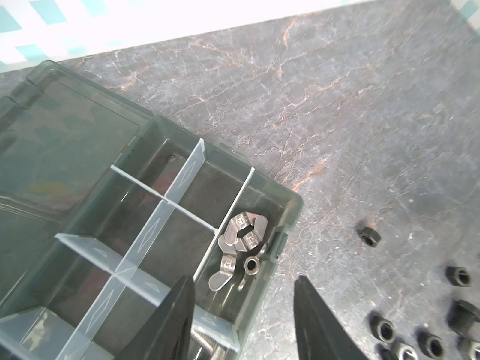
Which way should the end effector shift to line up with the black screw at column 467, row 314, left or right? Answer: right
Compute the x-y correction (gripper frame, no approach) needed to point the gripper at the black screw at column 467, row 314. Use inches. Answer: right by 10.2 inches / down by 6.0 inches
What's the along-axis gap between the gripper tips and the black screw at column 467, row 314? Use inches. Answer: 2.9 inches
